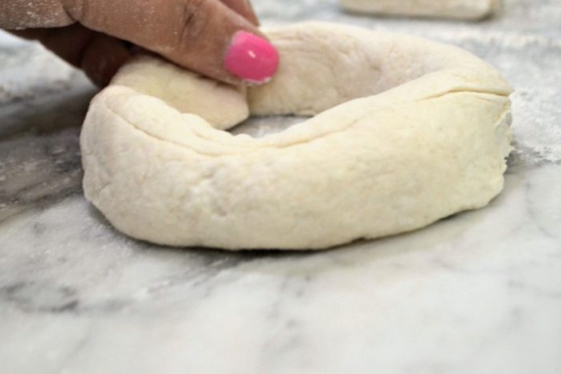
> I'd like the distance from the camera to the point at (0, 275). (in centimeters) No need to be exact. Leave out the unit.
31
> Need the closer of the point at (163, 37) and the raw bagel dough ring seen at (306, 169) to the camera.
raw bagel dough ring seen at (306, 169)
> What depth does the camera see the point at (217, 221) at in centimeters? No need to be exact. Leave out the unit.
30
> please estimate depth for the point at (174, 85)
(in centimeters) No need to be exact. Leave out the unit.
36
